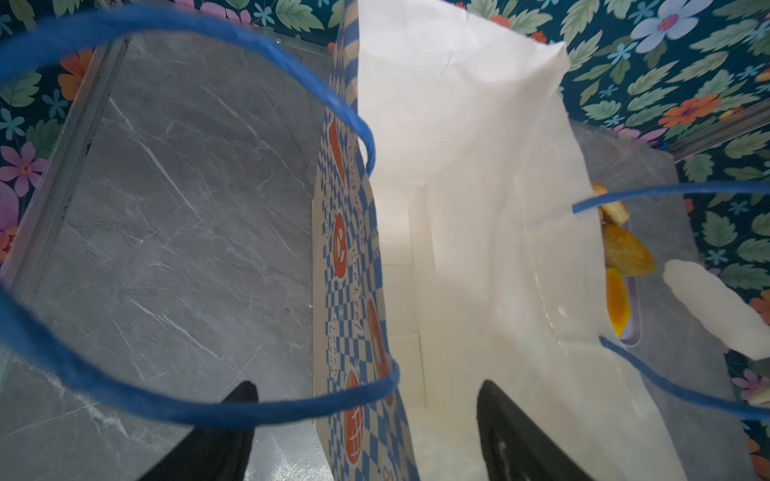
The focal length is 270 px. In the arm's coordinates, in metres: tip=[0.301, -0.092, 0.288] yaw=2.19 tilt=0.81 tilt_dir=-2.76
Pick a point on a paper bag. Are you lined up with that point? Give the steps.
Paper bag: at (458, 124)
Going straight down, the gripper lands at: (323, 360)
Error right in the picture ≈ 0.106 m
Error up in the picture ≈ 0.193 m
Picture right, in the arm's axes = (cos(yaw), sin(yaw)) = (cos(2.19), sin(2.19)) = (-0.580, 0.814)
Picture up, in the arm's axes = (-sin(yaw), cos(yaw)) = (-0.814, -0.580)
Move = error right · picture right + error up · picture up = 0.106 · (-0.580, 0.814) + 0.193 · (-0.814, -0.580) = (-0.219, -0.026) m
New position = tip + move = (0.301, -0.092) + (-0.219, -0.026) = (0.082, -0.118) m
Length of the move = √((-0.219)² + (-0.026)²) = 0.221 m
Lined up (within 0.02 m)? 0.221 ≥ 0.02, so no
